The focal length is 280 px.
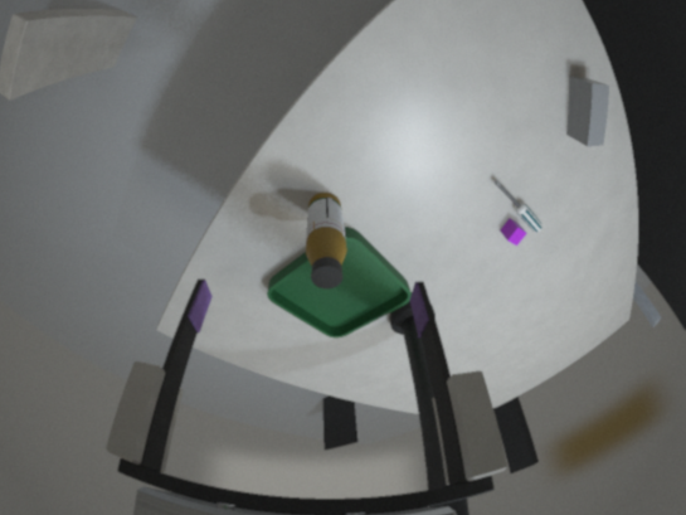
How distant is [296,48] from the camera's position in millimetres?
912

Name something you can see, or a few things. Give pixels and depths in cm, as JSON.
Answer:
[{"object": "bottle", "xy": [325, 239], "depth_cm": 27.7}, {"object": "tray", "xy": [346, 300], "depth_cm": 48.4}, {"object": "screwdriver", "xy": [521, 209], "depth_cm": 36.2}, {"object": "block", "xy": [512, 232], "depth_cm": 38.1}]

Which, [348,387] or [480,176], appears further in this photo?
[348,387]

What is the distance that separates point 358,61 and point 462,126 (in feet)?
0.489

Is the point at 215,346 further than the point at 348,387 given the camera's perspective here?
No

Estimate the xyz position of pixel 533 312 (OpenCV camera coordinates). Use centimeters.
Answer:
(48.0, 13.9, 58.5)

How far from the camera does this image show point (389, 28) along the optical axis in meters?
0.223

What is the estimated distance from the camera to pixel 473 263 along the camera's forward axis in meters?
0.454

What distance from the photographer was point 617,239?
0.447m

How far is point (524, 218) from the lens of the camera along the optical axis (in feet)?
1.227

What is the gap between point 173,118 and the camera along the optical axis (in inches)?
40.59

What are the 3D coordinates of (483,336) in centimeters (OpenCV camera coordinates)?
(35.5, 19.9, 62.5)

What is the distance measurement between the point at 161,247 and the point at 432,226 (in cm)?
168.3

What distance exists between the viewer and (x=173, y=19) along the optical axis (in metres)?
0.724

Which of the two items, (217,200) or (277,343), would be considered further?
(217,200)

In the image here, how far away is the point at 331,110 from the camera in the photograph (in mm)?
283

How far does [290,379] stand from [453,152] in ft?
2.142

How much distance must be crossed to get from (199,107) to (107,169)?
700mm
